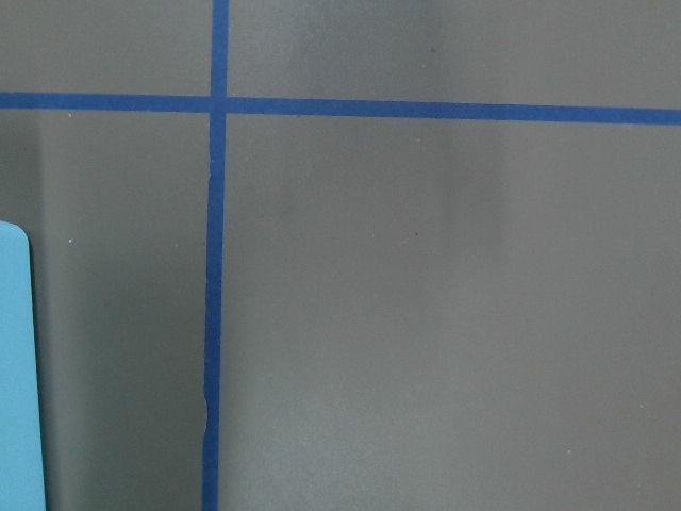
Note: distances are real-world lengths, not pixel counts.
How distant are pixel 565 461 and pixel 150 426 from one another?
0.875 ft

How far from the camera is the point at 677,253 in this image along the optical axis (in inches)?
12.73

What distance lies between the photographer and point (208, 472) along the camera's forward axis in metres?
0.309

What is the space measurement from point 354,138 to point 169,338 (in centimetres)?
17.1

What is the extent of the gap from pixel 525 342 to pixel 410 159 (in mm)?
140

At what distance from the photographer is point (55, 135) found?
30.4 cm

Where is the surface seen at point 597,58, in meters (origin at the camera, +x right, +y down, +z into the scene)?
(0.168, -0.128, 0.319)

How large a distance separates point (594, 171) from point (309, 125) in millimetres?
187

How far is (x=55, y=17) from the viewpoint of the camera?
0.304 metres

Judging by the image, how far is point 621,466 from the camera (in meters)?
0.322

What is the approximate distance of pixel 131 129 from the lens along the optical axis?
30.6 centimetres

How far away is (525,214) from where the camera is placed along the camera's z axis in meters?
0.318

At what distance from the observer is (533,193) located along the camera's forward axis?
318mm

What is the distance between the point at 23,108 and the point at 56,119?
21mm

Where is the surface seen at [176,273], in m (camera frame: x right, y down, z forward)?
(-0.102, 0.011, 0.308)

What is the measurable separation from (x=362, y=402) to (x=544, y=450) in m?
0.123

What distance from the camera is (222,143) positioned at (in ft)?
1.014

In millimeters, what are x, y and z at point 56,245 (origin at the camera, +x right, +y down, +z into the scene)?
(-174, -6, 305)
